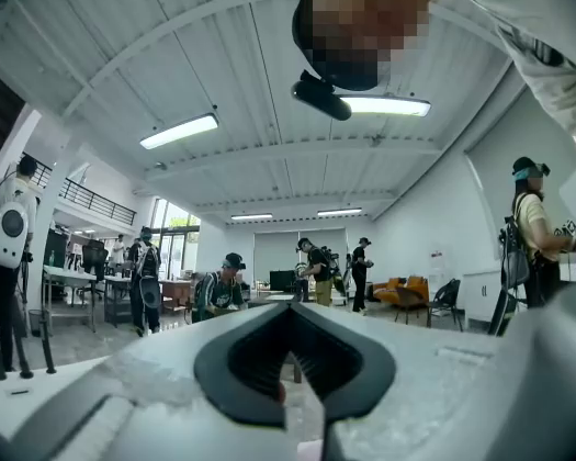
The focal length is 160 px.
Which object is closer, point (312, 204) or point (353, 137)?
point (353, 137)

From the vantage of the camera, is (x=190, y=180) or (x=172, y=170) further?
(x=190, y=180)

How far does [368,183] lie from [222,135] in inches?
121.60

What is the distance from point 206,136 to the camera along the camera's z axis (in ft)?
6.58

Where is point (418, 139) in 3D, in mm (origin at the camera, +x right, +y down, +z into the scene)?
(2115, -1420, 2040)

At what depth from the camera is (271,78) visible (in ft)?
4.26

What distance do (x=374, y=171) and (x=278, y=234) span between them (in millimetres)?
3293

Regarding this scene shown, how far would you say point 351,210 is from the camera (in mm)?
4139

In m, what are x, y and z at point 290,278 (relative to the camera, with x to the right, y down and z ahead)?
(0.036, 0.757, 2.581)

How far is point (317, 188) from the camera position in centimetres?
359.9

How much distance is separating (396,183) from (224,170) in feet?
12.37

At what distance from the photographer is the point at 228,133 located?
1.99 metres

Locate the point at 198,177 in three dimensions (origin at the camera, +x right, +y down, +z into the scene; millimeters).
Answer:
(-1794, -1046, 2943)

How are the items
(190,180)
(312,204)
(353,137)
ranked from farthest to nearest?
(312,204) > (190,180) > (353,137)

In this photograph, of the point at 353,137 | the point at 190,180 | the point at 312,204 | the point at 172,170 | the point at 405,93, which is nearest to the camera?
the point at 405,93

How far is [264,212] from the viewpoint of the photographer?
4.46 metres

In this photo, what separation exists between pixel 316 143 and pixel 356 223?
3623 millimetres

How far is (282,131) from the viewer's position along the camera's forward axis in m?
2.03

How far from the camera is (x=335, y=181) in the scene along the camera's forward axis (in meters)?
3.35

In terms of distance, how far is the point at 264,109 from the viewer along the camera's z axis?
166.9cm

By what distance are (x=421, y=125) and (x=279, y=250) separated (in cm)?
456.9

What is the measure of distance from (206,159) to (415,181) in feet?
13.18

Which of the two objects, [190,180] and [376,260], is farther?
[376,260]
